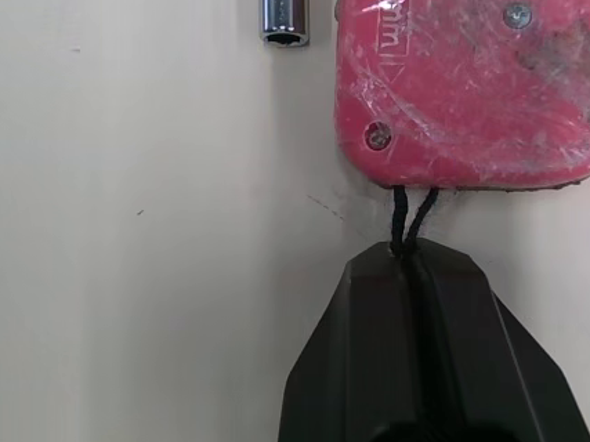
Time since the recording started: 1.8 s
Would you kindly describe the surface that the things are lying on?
They are on a plain, smooth, whitish surface with a few small dark marks.
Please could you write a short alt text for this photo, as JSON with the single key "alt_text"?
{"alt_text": "A scuffed pinkish-red object with screws and a shiny metal cylinder on a pale surface, with a black gripper at the bottom edge."}
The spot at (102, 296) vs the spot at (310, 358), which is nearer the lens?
The spot at (310, 358).
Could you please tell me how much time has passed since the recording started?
1.8 s
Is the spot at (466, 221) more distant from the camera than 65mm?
Yes.
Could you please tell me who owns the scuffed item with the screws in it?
I'm sorry, but the photo doesn't show who owns it.
